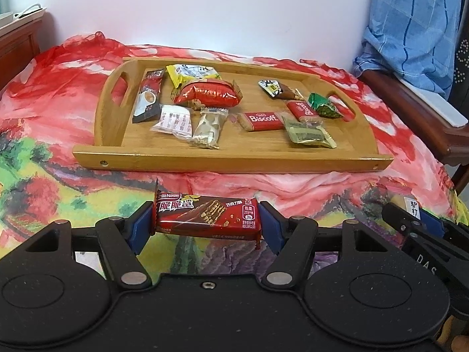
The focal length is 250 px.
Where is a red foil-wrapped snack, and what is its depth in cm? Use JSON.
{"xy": [179, 213], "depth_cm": 13.1}
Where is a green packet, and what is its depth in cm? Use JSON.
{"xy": [325, 108], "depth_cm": 33.6}
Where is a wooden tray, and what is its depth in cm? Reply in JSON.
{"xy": [125, 151], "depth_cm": 22.1}
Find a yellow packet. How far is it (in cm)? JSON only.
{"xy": [180, 74], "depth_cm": 35.8}
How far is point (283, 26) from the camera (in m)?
0.62
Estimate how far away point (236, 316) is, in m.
0.05
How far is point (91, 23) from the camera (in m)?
0.58
